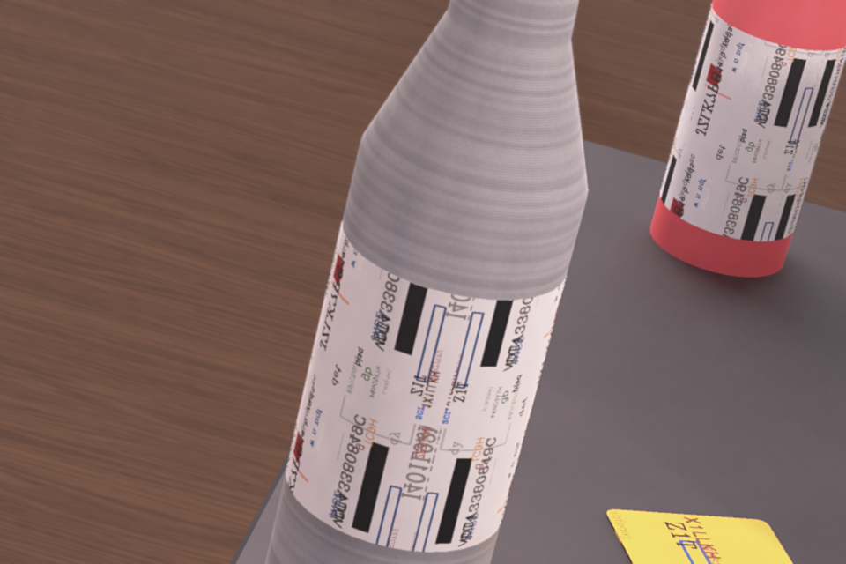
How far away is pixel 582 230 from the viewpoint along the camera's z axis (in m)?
1.07

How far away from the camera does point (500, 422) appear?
2.440 ft

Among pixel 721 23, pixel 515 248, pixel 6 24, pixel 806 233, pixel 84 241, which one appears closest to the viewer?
pixel 515 248

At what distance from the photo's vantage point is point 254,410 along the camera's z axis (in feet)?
9.38

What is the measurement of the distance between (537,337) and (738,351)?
0.911 feet

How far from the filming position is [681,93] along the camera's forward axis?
3.95m

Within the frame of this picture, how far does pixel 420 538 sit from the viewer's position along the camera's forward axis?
2.462 feet

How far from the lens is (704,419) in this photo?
3.116 ft

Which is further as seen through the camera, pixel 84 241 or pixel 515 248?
pixel 84 241

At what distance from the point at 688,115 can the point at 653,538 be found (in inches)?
9.26

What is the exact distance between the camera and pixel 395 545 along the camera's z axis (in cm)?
75.0

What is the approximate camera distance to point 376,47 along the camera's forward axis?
385.5 cm

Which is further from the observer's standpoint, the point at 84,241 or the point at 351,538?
the point at 84,241

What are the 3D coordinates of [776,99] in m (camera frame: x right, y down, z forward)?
(0.127, -0.066, 1.032)

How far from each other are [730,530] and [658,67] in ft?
10.42

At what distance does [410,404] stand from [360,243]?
0.04 meters

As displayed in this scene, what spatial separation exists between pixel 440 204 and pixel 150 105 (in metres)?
2.82

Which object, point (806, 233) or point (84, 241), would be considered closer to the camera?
point (806, 233)

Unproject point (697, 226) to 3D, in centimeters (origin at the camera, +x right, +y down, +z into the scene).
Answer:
(10.1, -2.0, 105.8)

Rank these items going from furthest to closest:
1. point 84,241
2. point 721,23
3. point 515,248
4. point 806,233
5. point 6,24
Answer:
1. point 6,24
2. point 84,241
3. point 806,233
4. point 721,23
5. point 515,248

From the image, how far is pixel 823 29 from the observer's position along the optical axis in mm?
1023

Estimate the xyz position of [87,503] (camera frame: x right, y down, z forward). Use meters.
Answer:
(-0.307, 0.203, 2.629)

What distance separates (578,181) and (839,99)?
3397mm
